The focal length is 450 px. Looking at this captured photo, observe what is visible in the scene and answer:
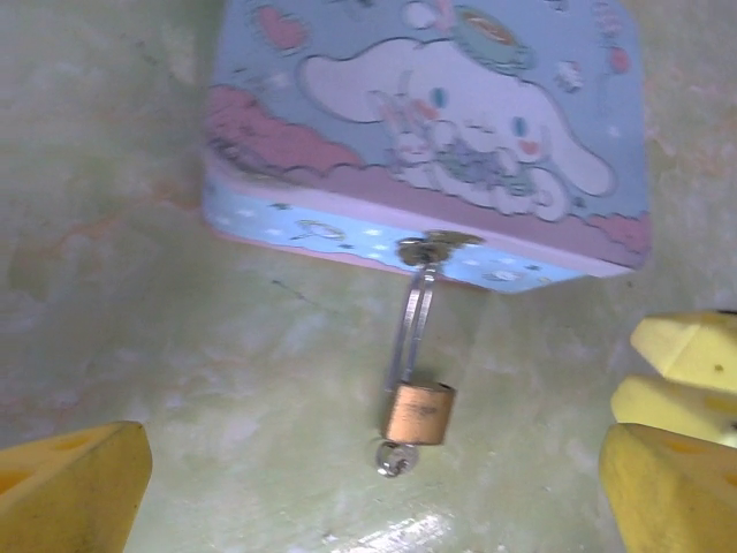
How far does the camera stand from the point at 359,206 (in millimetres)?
138

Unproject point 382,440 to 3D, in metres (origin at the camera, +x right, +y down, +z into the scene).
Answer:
(0.006, 0.073, 0.202)

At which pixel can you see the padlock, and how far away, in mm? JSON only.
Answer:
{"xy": [420, 411], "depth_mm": 193}

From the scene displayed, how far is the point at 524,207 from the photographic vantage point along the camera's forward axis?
0.530ft

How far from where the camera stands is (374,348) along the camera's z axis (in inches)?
8.23

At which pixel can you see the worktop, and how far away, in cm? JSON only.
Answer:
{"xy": [138, 346], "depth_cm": 17.2}

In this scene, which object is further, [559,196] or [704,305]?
[704,305]

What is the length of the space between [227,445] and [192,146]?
12.5 cm

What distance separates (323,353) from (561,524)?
154mm

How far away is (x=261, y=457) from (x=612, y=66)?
0.22m

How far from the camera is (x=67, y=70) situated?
0.18 metres

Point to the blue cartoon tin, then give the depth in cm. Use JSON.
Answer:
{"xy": [426, 104], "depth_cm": 15.4}

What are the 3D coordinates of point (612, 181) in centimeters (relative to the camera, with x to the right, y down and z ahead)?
(9.9, -3.8, 18.2)

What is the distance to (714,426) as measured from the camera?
0.405 ft

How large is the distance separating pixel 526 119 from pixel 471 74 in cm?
2.7

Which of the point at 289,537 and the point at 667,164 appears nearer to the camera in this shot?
the point at 289,537

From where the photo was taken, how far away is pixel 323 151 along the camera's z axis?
5.30 inches

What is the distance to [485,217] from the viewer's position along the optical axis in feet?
0.50

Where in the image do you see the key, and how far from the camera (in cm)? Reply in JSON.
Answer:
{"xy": [394, 457], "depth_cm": 20.2}

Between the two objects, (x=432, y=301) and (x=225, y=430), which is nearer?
(x=225, y=430)

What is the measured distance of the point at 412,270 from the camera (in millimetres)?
215
